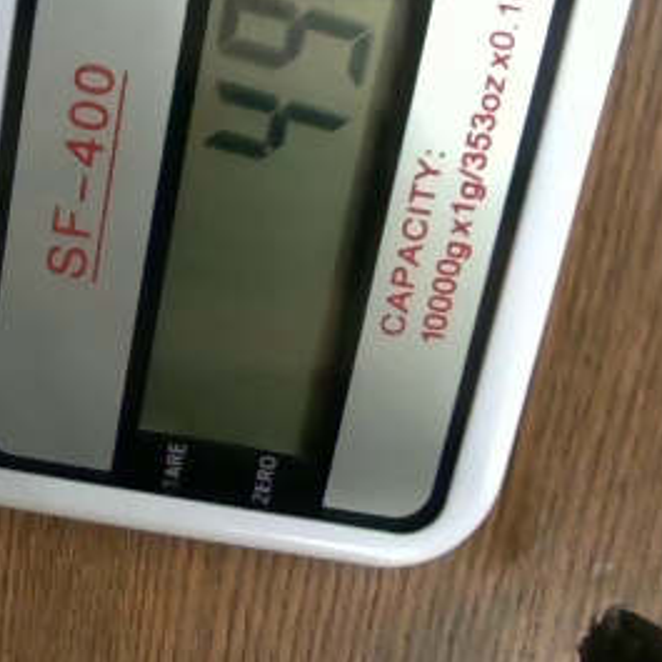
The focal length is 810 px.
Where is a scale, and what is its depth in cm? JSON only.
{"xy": [111, 273], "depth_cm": 8.9}
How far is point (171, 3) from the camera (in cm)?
8.3
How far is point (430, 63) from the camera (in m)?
0.08
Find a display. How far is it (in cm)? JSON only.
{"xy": [306, 13], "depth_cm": 8.3}
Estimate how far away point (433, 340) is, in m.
0.09
